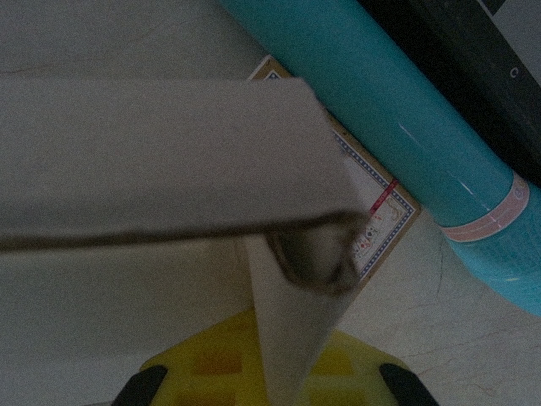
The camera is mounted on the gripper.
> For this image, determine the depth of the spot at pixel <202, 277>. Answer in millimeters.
The camera is 138 millimetres from the spot at pixel <202, 277>.
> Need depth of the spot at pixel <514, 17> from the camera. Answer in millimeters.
About 113 millimetres.
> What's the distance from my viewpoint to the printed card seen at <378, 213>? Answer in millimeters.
Roughly 134 millimetres from the viewpoint.
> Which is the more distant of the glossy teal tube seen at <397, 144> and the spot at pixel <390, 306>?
The spot at pixel <390, 306> is more distant.
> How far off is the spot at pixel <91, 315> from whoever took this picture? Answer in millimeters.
The camera is 129 millimetres from the spot at pixel <91, 315>.
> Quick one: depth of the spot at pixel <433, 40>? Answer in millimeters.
That's 110 millimetres.
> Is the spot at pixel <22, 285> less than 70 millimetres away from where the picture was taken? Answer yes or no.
no
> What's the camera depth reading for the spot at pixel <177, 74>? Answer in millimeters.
Looks like 126 millimetres.
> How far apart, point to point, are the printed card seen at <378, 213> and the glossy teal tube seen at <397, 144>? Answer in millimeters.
It comes to 29 millimetres.
